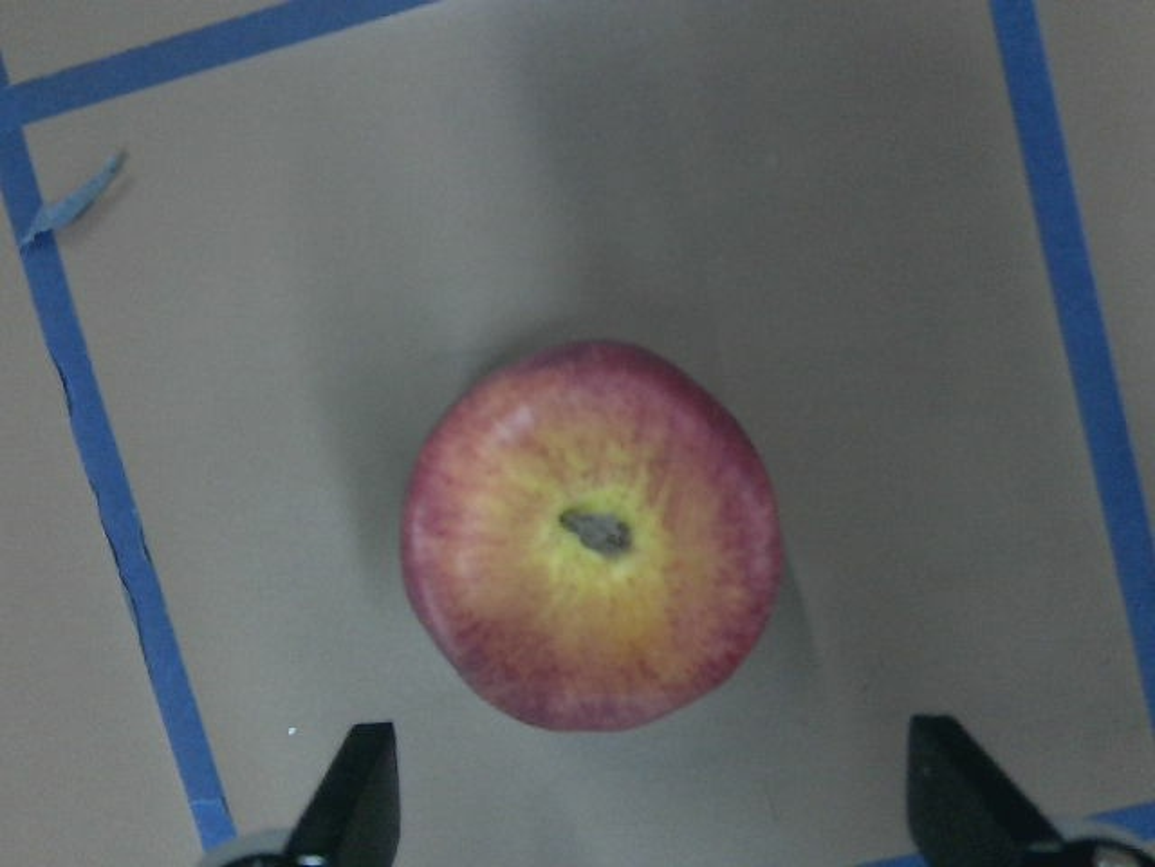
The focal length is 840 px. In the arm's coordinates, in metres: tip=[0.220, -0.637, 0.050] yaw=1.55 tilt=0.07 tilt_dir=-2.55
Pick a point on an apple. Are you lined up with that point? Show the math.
Apple: at (591, 550)
Where the gripper would land: (641, 657)
Offset right in the image ≈ -0.009 m
Offset up in the image ≈ 0.040 m
Image right, in the arm's axes = (cos(yaw), sin(yaw)) = (cos(1.55), sin(1.55)) = (0.021, 1.000)
Image up, in the arm's axes = (-sin(yaw), cos(yaw)) = (-1.000, 0.021)
Move = offset right · image right + offset up · image up = -0.009 · (0.021, 1.000) + 0.040 · (-1.000, 0.021) = (-0.040, -0.008) m
New position = tip + move = (0.220, -0.637) + (-0.040, -0.008) = (0.180, -0.645) m
Distance to move = √((-0.040)² + (-0.008)²) = 0.041 m
Lined up (within 0.02 m)? 0.041 ≥ 0.02, so no
